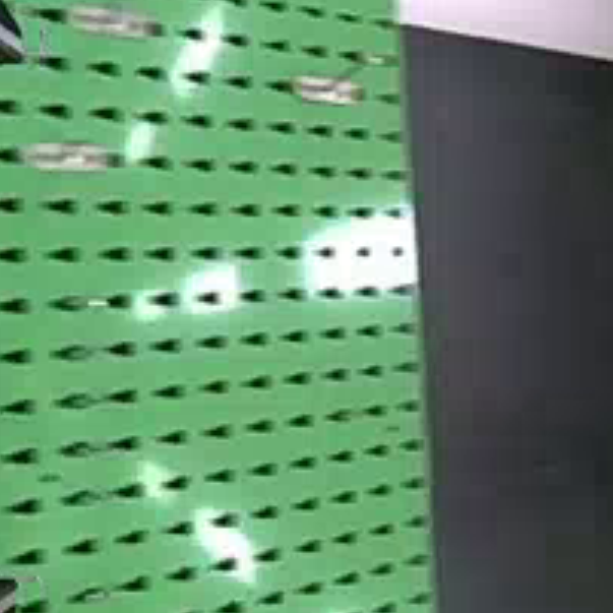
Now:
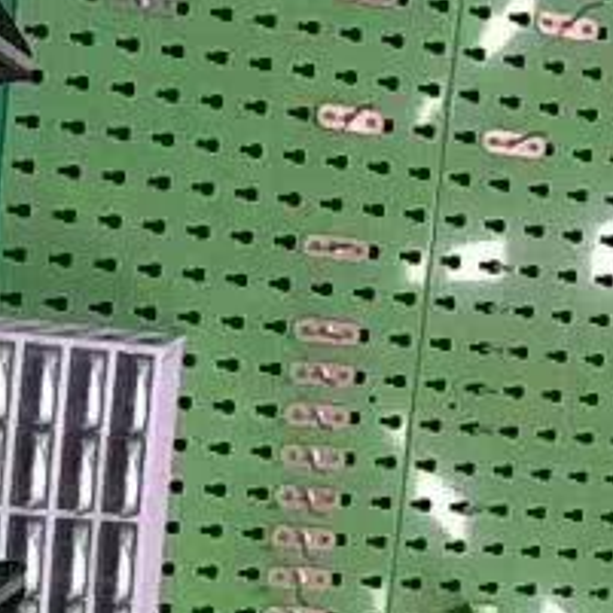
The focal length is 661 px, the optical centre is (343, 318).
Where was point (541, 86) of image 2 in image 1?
[91, 91]
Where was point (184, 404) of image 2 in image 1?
out of view
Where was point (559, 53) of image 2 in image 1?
[107, 53]
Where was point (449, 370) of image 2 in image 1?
[38, 438]
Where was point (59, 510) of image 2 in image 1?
out of view
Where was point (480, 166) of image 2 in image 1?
[30, 189]
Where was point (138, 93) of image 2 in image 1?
out of view
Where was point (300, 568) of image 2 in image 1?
out of view
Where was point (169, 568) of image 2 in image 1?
out of view
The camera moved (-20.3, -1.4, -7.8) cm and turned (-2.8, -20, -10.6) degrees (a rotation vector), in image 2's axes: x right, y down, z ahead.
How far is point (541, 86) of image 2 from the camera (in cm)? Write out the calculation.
In image 1: (91, 91)
Lens distortion: small
With the camera's turn undone = (91, 91) rotated by (2.8, 20, 10.6) degrees = (376, 48)
Shift in x = 376 − 541 = -165 px
Pixels from centre = 376 − 343 = 33 px
Depth = (focal length × move right − pixels from centre × move ahead) / shift = (661 × (-20.3) − 33 × (-7.8)) / (-165) = (-13418.3 − (-257.4)) / (-165) = -13160.9 / (-165) = 79.8 cm
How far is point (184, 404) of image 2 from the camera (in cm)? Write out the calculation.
In image 1: out of view, so can't triangulate
Estimated depth ≈ 78.2 cm
